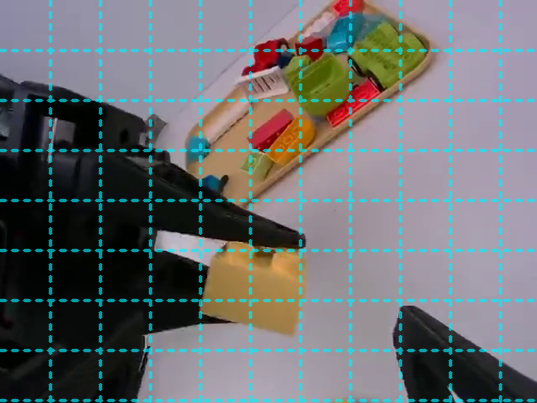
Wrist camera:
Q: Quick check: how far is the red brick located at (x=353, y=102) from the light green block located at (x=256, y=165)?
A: Around 14.0 cm, point to point.
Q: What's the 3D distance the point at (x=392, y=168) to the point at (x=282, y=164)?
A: I'd say 13.4 cm.
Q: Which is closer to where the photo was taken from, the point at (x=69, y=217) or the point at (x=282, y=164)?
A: The point at (x=69, y=217) is closer.
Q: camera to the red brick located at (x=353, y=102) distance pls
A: The red brick located at (x=353, y=102) sits about 38.5 cm away.
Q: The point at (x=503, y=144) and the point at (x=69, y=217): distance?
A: About 31.2 cm apart.
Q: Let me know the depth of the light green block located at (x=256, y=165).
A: The camera is 42.2 cm from the light green block located at (x=256, y=165).
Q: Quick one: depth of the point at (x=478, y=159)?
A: About 27.8 cm.
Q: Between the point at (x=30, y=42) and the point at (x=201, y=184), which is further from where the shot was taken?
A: Probably the point at (x=30, y=42).
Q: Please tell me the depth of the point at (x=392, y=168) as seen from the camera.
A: Depth: 32.5 cm.
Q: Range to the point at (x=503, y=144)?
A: Close to 27.0 cm.
